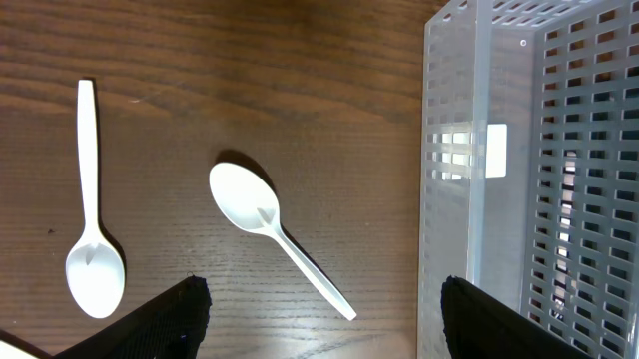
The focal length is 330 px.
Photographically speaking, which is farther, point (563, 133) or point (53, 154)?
point (563, 133)

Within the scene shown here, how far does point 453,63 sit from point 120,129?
0.23 meters

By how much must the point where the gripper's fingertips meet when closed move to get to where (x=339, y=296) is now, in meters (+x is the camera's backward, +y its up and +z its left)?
(-0.175, -0.064, -0.016)

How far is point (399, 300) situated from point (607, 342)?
14.8cm

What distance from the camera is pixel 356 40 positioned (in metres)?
0.25

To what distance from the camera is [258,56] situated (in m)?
0.24

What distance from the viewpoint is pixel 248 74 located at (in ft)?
0.78

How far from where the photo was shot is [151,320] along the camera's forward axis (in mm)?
69

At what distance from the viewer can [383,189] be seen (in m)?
0.27

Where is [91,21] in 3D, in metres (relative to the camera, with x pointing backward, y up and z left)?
(-0.215, 0.107, 0.155)

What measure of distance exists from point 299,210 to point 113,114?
14.9cm

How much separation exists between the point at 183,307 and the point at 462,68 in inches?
7.86

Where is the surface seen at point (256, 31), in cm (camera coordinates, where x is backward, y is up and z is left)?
(-23.5, 10.8, 4.8)

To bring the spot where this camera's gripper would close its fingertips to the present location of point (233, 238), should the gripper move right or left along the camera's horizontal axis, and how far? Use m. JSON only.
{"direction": "left", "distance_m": 0.068}

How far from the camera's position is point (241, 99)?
0.24 m

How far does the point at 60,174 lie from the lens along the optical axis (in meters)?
0.22

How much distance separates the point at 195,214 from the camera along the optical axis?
243 millimetres

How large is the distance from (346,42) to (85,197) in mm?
221

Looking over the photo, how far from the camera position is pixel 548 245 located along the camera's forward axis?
0.899 feet

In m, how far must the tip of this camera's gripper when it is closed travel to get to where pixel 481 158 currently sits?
0.14

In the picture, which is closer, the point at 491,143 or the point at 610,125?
the point at 610,125

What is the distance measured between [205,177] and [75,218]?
3.72 inches

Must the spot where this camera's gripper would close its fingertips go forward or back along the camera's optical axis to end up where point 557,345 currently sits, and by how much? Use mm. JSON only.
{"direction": "back", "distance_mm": 38}

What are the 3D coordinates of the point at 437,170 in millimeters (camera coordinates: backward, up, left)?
(-239, 8, -85)

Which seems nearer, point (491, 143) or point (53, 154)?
point (53, 154)
